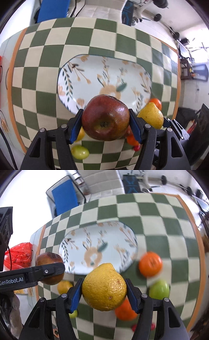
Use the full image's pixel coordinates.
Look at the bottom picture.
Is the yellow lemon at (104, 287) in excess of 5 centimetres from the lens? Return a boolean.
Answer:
true
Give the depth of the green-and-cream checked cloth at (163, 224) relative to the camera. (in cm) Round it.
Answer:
Seen from the camera, the green-and-cream checked cloth at (163, 224) lies at a depth of 19 centimetres.
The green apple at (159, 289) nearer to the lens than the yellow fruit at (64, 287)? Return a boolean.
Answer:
true
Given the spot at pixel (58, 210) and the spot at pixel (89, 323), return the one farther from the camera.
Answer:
Depth comparison of the spot at pixel (58, 210) and the spot at pixel (89, 323): the farther is the spot at pixel (58, 210).
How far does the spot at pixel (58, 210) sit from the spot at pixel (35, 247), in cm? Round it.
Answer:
A string stretched from the spot at pixel (35, 247) to the spot at pixel (58, 210) would measure 56 centimetres.
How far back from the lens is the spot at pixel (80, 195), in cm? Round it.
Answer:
In camera coordinates, the spot at pixel (80, 195) has a depth of 72 centimetres.
